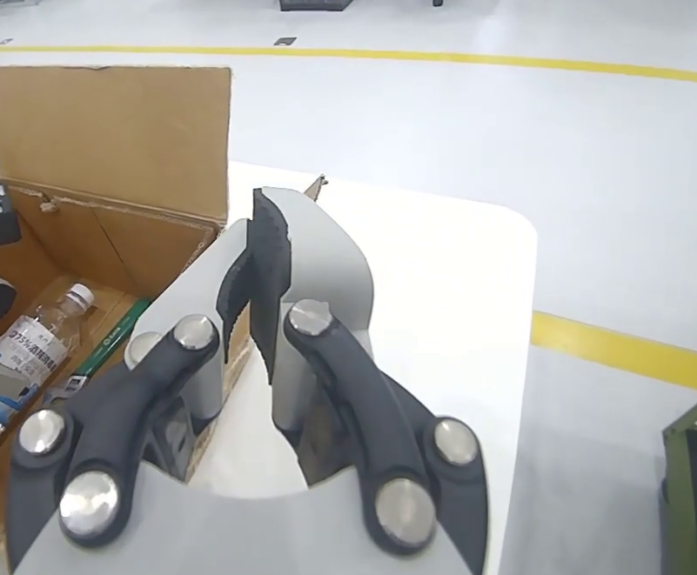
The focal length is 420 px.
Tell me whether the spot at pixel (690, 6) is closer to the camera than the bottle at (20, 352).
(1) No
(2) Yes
1
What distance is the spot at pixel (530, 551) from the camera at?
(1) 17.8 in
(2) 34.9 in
2
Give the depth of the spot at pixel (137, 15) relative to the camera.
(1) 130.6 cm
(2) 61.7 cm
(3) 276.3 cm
3
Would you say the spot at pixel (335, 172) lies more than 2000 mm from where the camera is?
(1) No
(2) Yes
1
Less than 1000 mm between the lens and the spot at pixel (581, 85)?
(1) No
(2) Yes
1
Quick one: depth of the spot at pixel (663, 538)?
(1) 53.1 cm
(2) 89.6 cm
2
